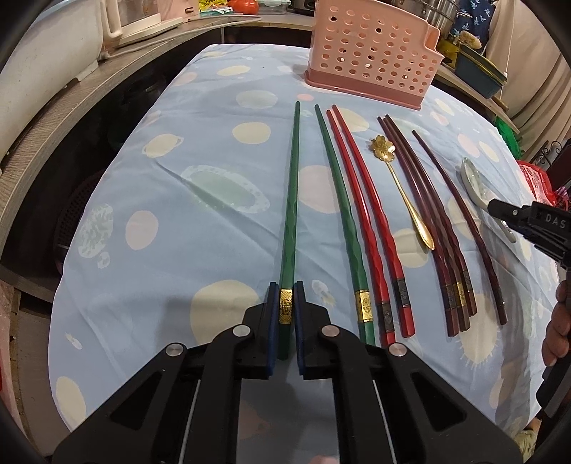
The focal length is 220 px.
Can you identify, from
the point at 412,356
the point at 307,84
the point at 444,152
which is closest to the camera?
the point at 412,356

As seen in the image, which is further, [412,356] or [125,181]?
[125,181]

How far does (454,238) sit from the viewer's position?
14.8cm

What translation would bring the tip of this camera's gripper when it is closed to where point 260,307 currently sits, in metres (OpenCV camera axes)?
(-0.011, 0.000, -0.035)

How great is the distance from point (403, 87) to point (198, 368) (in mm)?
362

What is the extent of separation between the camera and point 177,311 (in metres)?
0.112

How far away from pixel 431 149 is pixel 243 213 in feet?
0.741

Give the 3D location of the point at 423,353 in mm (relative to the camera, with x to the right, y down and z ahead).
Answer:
(93, 82, 108)

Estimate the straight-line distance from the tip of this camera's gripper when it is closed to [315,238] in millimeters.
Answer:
38

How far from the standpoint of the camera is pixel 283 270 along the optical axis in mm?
129

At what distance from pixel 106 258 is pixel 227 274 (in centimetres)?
9.7

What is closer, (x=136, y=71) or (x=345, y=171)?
(x=345, y=171)

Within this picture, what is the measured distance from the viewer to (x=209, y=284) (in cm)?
12.2

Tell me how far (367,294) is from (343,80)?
266 mm

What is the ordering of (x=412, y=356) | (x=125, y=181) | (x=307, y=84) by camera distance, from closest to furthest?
1. (x=412, y=356)
2. (x=125, y=181)
3. (x=307, y=84)

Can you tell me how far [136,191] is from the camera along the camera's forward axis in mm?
148

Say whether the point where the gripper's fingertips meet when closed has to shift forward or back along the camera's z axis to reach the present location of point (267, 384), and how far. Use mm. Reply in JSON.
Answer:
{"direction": "back", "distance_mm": 32}

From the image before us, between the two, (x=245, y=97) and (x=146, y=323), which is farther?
(x=245, y=97)

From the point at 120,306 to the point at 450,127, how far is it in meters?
0.449

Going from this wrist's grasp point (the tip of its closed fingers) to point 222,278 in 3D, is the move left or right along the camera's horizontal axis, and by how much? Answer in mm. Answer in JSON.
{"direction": "left", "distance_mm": 37}

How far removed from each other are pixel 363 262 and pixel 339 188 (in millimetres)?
58

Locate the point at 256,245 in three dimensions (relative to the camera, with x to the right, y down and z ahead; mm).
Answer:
(-18, 8, 136)

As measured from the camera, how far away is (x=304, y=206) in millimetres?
152

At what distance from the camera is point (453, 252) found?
14.2cm

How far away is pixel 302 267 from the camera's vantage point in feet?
0.431

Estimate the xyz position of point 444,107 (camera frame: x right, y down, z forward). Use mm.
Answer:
(299, -233, 283)

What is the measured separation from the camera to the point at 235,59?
287mm
